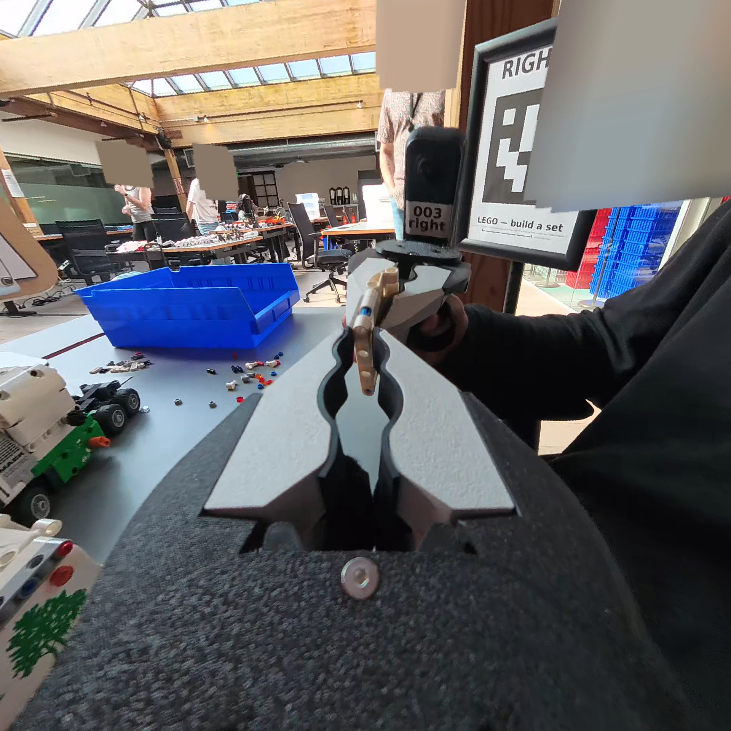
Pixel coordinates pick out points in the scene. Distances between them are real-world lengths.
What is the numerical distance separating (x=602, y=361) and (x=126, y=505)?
1.519ft

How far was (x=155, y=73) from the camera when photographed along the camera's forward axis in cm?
440.6

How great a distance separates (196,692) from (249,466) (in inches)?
1.51

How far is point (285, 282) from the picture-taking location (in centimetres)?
63.9

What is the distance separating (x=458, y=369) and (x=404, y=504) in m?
0.266

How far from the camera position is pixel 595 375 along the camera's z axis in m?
0.330

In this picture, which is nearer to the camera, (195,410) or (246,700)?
(246,700)

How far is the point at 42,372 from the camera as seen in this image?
0.792 feet

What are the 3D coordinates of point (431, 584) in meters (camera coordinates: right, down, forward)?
(0.011, 0.035, 0.049)

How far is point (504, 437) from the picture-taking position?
81 mm

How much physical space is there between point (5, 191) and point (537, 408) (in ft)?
25.328

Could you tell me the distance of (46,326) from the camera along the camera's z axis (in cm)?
309.0

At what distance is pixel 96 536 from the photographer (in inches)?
8.48

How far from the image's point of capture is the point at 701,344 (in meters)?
0.213

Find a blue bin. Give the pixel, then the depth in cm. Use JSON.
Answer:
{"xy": [190, 304], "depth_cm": 46.9}

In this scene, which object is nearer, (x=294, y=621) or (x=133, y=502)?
(x=294, y=621)

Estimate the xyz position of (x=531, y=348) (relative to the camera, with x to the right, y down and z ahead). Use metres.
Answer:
(0.175, -0.017, 0.324)

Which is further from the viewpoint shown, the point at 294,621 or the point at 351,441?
the point at 351,441

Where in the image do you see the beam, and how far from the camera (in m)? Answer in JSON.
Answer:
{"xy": [364, 356], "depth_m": 0.146}
